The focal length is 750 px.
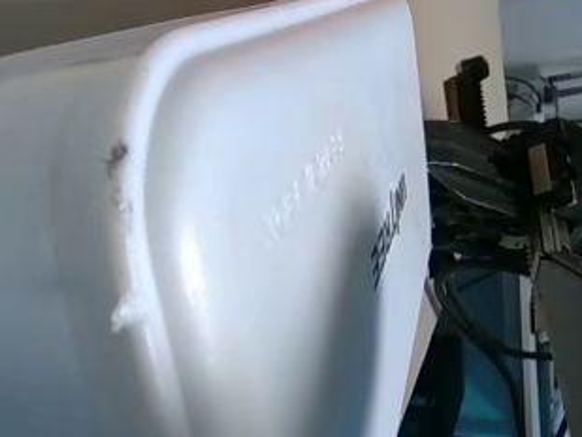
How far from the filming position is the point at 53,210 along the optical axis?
0.068 meters

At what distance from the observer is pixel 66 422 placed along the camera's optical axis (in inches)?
2.85

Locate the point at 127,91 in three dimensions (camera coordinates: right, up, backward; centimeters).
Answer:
(-1.5, 1.2, -7.1)

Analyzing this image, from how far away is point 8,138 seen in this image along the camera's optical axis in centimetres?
7.0

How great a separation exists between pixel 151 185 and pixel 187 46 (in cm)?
2.1

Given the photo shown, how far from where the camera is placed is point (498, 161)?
0.307 m

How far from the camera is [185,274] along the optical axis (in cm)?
7.2

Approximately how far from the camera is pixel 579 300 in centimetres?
10.9

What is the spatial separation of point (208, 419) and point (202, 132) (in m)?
0.030

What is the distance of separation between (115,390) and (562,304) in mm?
73

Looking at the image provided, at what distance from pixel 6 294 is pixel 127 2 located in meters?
0.095

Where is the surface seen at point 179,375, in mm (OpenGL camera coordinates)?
(-11, -16, -72)

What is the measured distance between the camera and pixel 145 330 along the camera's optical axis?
69 mm

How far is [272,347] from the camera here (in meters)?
0.093

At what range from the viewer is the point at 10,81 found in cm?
7.5

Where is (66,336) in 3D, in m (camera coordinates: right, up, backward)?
(-0.021, -0.011, -0.070)

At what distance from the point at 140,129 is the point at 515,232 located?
26.5cm
